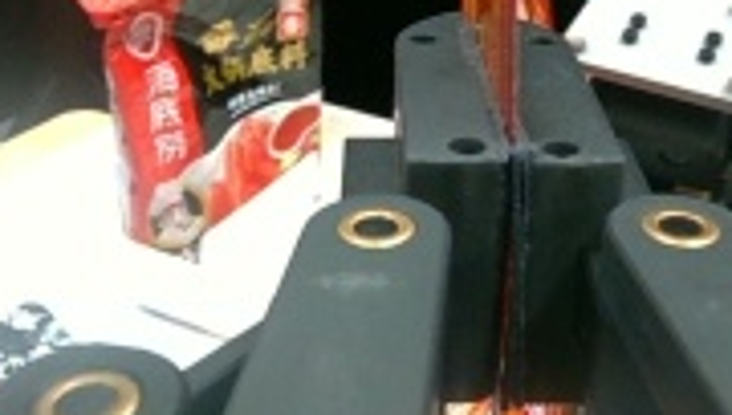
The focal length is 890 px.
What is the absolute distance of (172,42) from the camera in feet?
1.53

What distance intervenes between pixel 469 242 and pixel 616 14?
17.6cm

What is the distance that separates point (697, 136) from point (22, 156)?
1.897 feet

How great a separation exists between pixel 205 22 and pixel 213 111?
0.05 meters

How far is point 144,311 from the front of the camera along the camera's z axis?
524 millimetres

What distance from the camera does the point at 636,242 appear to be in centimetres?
7.5

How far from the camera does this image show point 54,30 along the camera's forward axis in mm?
1605

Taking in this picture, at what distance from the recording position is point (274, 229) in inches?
21.70

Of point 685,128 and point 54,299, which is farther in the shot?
point 54,299

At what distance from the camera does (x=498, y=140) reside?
0.09 m

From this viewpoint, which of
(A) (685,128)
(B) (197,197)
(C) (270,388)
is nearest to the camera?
(C) (270,388)

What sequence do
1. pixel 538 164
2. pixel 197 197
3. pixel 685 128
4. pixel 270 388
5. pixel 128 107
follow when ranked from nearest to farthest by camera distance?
pixel 270 388, pixel 538 164, pixel 685 128, pixel 128 107, pixel 197 197

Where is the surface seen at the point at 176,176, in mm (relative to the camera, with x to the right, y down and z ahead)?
(-102, -18, 488)

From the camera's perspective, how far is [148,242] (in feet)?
1.62

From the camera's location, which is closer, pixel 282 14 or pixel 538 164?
pixel 538 164

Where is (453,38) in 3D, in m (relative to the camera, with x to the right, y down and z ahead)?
(0.013, -0.025, 0.130)

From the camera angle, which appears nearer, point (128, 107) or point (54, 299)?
point (128, 107)

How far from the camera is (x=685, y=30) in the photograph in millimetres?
237

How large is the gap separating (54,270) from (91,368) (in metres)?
0.52

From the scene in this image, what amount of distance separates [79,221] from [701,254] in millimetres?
571

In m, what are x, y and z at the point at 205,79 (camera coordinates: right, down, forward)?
(-0.087, -0.071, 0.486)

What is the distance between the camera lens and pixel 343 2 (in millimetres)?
1323

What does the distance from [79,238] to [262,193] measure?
0.14 meters
